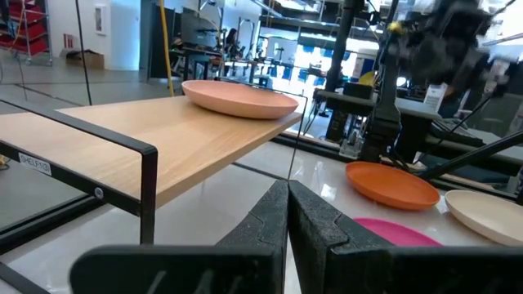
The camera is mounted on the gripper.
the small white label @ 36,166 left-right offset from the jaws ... 18 cm to the left
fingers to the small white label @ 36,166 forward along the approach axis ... 8 cm
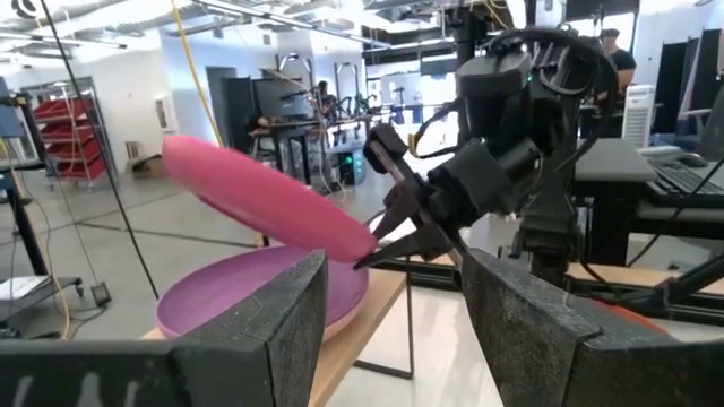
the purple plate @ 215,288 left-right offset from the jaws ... 17 cm to the left
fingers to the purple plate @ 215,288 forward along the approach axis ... 23 cm
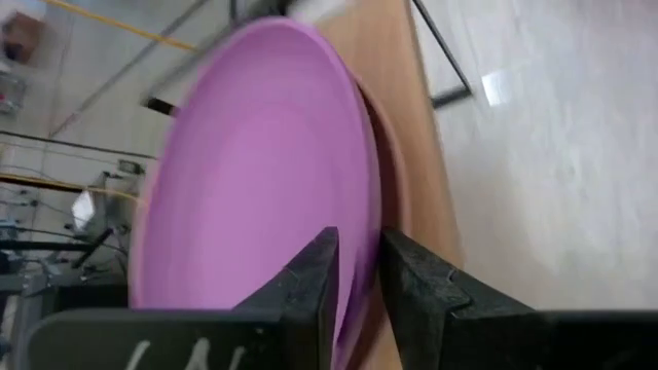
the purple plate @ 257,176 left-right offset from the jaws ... 5 cm to the left
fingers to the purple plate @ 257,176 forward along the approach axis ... 7 cm
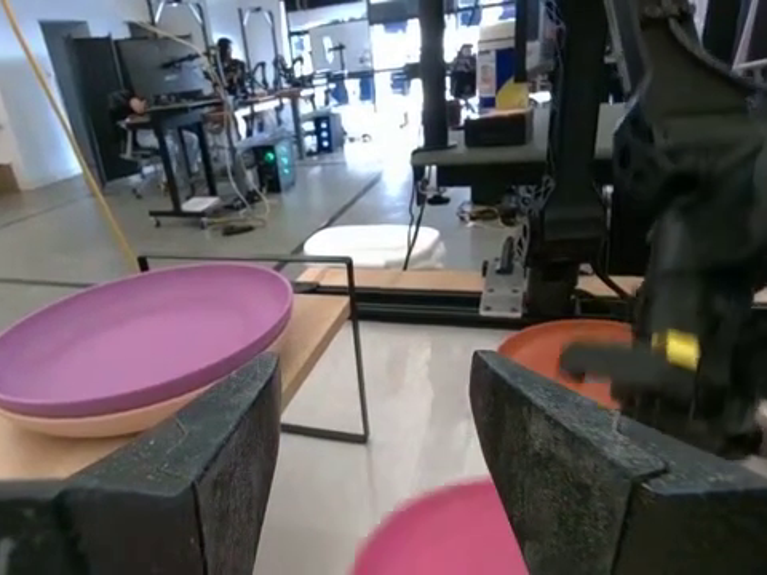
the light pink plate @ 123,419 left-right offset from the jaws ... 12 cm to the left
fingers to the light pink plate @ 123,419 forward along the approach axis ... 12 cm
